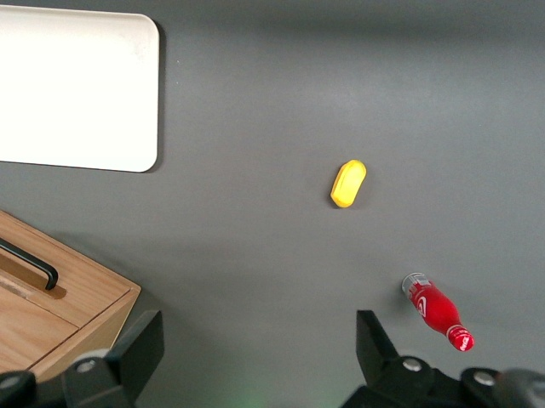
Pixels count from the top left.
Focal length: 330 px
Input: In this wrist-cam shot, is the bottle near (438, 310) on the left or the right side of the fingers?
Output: Right.
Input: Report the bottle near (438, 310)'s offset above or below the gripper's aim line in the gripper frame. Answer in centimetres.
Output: Down 14.7 cm.
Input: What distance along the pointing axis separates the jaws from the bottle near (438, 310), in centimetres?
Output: 31.6 cm.
